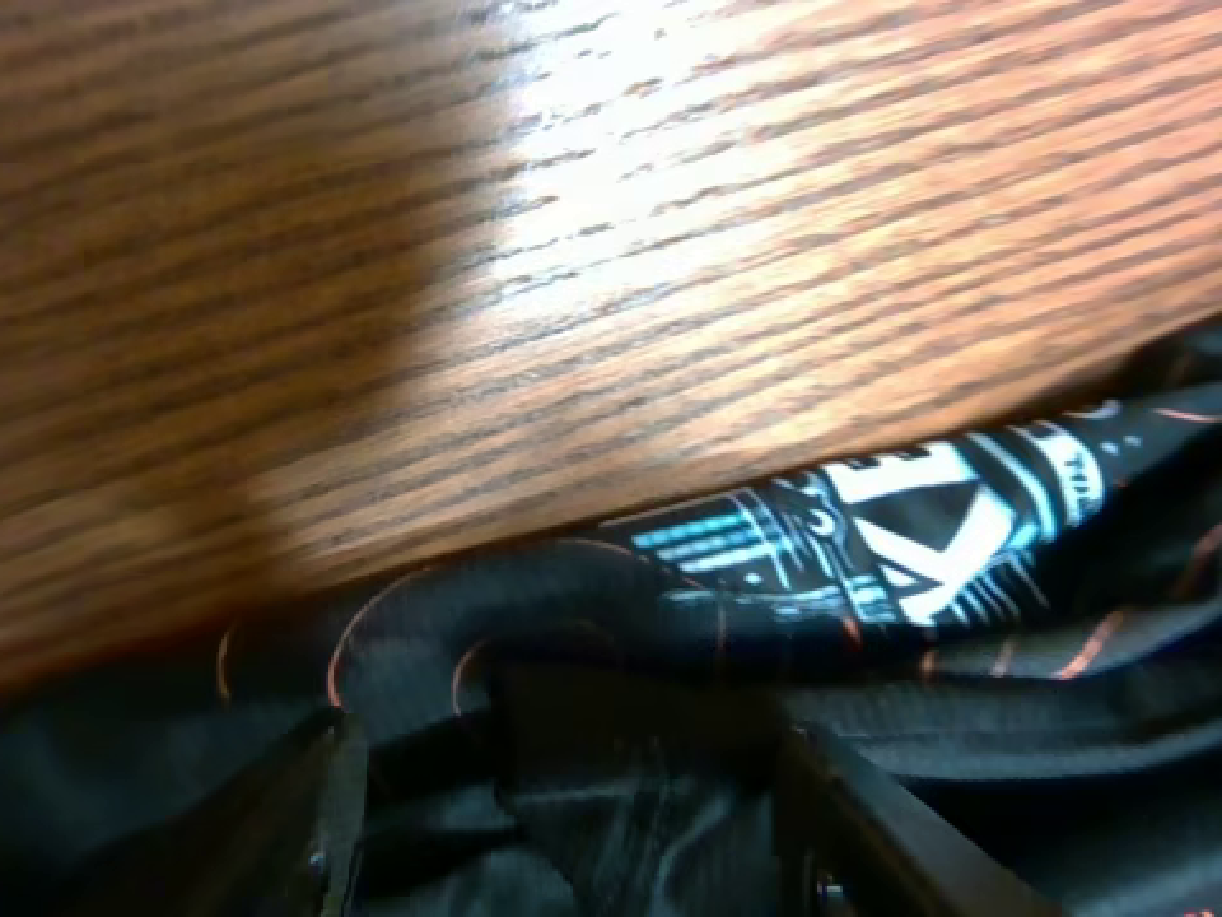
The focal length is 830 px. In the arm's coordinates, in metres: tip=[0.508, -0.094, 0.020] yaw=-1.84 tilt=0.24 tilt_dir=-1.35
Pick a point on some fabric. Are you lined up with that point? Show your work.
Fabric: pixel (955, 676)
Spot straight below the gripper: (559, 728)
Error right in the image ≈ 0.052 m
Error up in the image ≈ 0.002 m
Image right, in the arm's axes = (cos(yaw), sin(yaw)) = (cos(-1.84), sin(-1.84)) = (-0.266, -0.964)
Image up, in the arm's axes = (-sin(yaw), cos(yaw)) = (0.964, -0.266)
Move = error right × image right + error up × image up = 0.052 × (-0.266, -0.964) + 0.002 × (0.964, -0.266) = (-0.012, -0.051) m
New position = tip + move = (0.508, -0.094) + (-0.012, -0.051) = (0.496, -0.145) m
Length of the move = √((-0.012)² + (-0.051)²) = 0.052 m
Lined up (within 0.02 m)? 0.052 ≥ 0.02, so no
